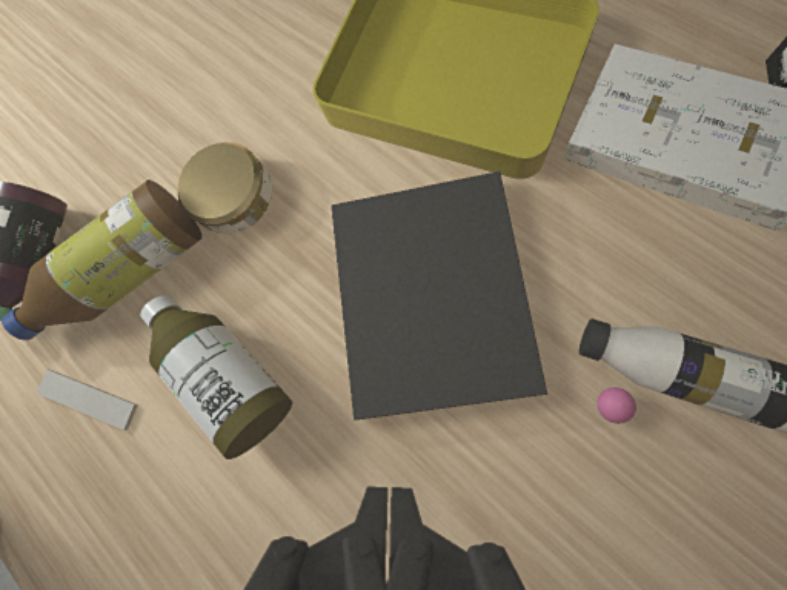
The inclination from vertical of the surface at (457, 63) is 90°.
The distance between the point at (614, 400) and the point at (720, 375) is 6.8 cm.
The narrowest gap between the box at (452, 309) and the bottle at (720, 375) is 3.0 cm.
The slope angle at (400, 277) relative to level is 0°.
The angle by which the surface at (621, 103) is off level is 0°.
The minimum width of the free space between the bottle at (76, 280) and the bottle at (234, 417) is 3.4 cm.
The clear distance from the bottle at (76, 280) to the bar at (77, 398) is 3.4 cm.
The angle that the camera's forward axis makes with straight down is 16°.
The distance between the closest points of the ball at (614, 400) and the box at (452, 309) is 3.8 cm.
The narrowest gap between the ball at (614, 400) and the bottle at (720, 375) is 0.8 cm.
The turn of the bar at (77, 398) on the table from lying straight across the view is 18°.
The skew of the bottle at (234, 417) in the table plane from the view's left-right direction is 44°.
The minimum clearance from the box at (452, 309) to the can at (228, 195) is 7.1 cm.
